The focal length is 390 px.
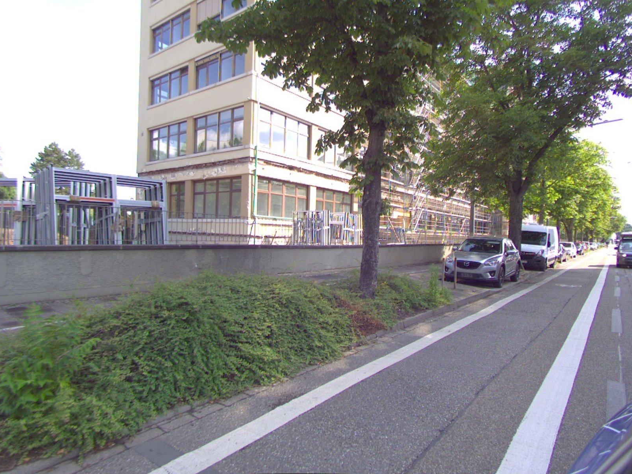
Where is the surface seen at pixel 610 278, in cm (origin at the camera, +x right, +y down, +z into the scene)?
(1209, 164, 1665)

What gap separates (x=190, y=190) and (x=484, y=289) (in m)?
20.4

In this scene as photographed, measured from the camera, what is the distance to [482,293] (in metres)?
11.3

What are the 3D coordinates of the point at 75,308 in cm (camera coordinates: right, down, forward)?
(-413, 118, 659)

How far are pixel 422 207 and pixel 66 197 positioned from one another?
3899 cm

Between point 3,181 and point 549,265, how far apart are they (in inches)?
930

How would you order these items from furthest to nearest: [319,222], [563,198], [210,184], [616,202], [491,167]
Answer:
1. [616,202]
2. [563,198]
3. [210,184]
4. [319,222]
5. [491,167]

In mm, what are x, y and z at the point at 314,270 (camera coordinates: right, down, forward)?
(-75, 1062, 13037)

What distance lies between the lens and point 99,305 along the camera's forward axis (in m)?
6.92

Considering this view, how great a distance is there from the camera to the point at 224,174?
78.1 feet

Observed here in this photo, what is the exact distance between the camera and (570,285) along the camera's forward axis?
13887 millimetres

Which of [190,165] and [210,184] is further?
[210,184]

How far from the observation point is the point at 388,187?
36.9 m

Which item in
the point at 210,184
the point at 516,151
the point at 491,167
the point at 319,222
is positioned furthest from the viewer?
the point at 210,184

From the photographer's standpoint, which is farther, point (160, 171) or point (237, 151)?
point (160, 171)

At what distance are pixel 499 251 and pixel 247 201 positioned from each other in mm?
13594

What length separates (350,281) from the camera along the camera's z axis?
8.74 meters

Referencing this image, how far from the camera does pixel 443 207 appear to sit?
159 feet

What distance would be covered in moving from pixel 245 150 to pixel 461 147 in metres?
12.4

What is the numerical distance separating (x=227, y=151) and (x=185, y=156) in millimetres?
4310

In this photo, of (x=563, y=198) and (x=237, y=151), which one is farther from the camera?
(x=563, y=198)

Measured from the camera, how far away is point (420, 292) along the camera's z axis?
27.9ft

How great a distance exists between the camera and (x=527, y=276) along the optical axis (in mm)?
16956
